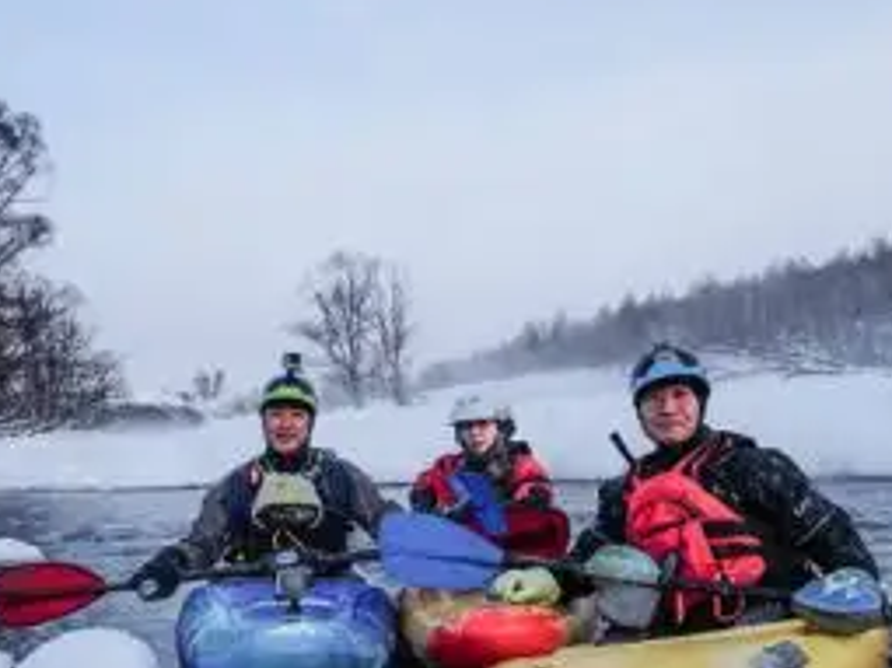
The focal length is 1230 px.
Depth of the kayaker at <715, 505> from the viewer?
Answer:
289 cm
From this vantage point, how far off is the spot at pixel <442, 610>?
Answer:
288 cm
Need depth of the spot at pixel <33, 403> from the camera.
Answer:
270 cm
